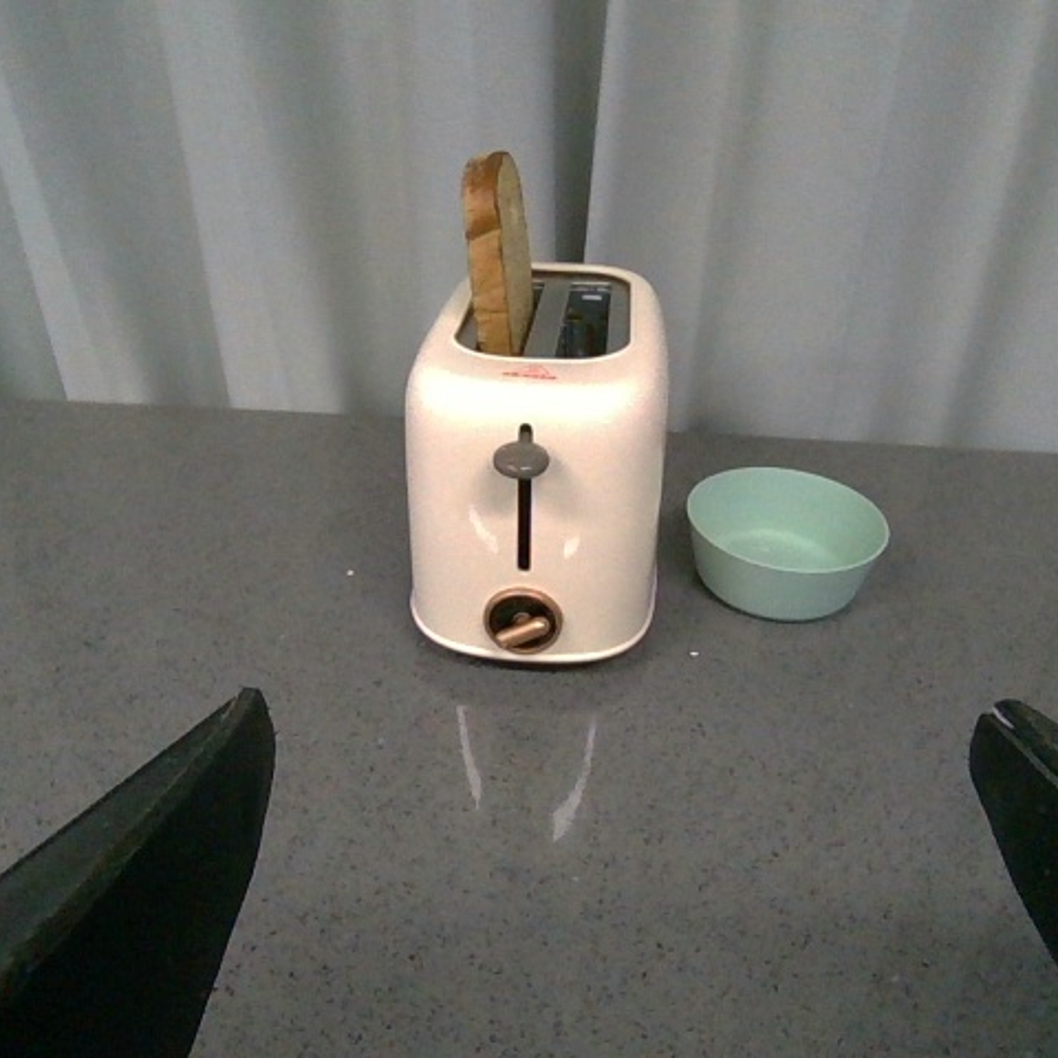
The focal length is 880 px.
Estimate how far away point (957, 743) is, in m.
0.435
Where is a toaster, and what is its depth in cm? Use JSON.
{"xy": [534, 450], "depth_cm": 38.1}
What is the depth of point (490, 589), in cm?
43.5
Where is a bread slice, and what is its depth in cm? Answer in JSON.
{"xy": [497, 225], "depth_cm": 42.3}
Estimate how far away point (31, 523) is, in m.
0.598
